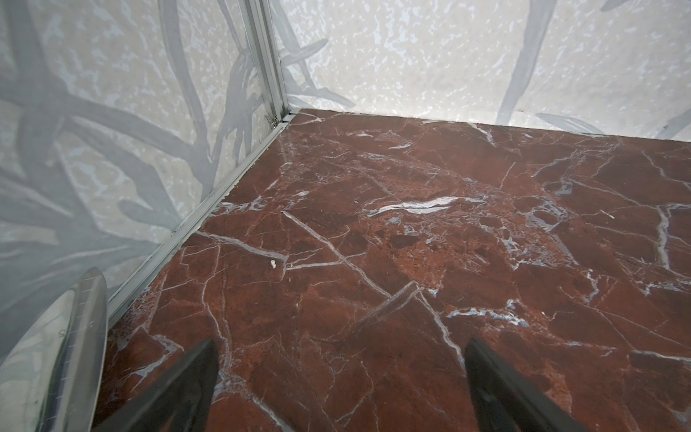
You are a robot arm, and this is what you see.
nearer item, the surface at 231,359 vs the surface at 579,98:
The surface at 231,359
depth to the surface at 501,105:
37.7 cm
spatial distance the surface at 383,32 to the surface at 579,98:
29.2 cm
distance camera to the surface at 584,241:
22.1 cm
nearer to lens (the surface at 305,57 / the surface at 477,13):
The surface at 477,13
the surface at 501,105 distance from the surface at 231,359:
45.7 cm
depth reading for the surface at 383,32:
35.9 cm
